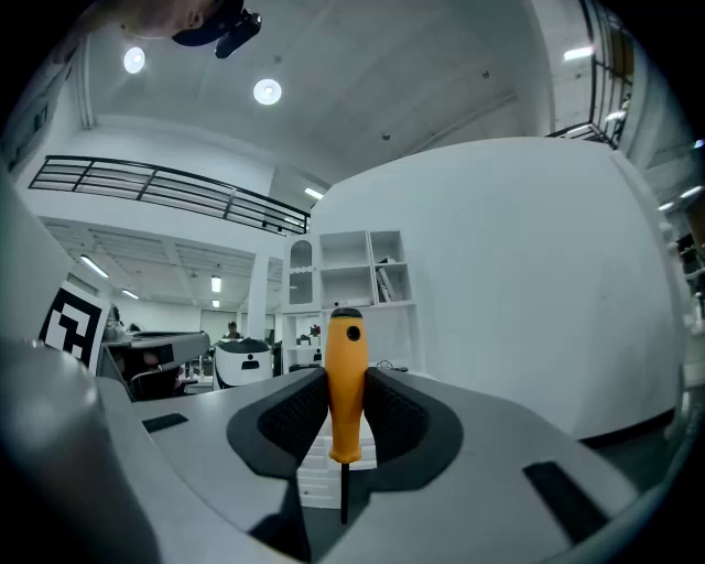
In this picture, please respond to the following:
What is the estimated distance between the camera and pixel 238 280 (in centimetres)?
339.0

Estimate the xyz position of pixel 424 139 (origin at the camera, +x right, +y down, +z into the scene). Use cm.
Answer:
(204.2, -396.8, 344.5)

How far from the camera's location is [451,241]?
4.059 ft

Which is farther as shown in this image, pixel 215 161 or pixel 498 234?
pixel 215 161

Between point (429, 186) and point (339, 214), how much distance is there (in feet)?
4.58

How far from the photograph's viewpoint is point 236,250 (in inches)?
83.72

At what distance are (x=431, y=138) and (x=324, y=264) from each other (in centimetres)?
492.2

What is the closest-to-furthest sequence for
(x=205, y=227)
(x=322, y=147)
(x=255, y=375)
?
(x=255, y=375), (x=205, y=227), (x=322, y=147)

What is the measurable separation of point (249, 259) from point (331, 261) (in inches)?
69.92

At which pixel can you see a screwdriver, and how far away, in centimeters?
[345,386], 9.5 centimeters

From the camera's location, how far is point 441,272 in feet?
4.18

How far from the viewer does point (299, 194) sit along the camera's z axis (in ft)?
14.23

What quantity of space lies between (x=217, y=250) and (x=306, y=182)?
306.8cm

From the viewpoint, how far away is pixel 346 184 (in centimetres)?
246.5

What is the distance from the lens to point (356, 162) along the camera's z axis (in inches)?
163.54

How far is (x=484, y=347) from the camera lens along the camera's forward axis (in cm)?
94.4

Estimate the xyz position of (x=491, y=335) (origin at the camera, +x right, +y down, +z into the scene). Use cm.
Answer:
(98.9, 34.9, 92.6)

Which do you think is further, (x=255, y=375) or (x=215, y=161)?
(x=215, y=161)
